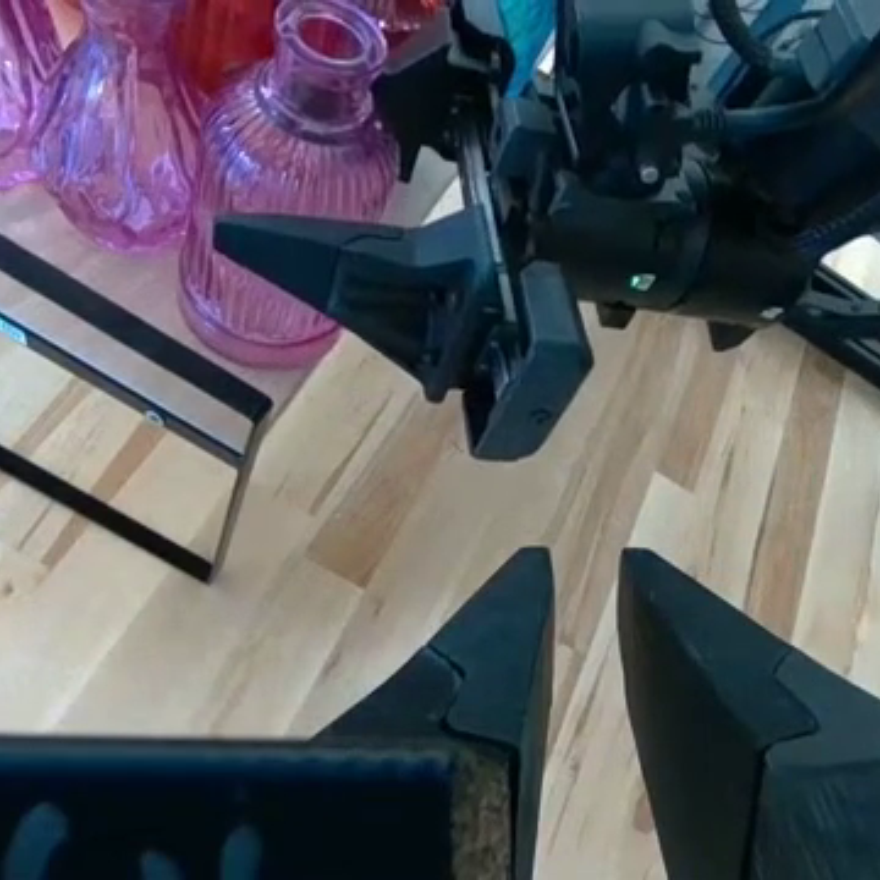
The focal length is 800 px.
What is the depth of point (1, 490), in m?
0.381
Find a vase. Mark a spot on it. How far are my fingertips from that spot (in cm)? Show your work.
Where the fingertips would meet: pixel (596, 584), depth ≈ 11.0 cm
Vase: pixel (299, 147), depth ≈ 22.7 cm
Ahead = object depth − fingertip depth = 22.7 − 11.0 = 11.7 cm
Right of the fingertips ≈ -7.5 cm
Down from the fingertips ≈ -10.5 cm
Distance = √(ahead² + right² + down²) = √(11.7² + (-7.5)² + (-10.5)²) = 17.4 cm
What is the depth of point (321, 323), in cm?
28.6
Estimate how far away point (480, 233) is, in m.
0.217
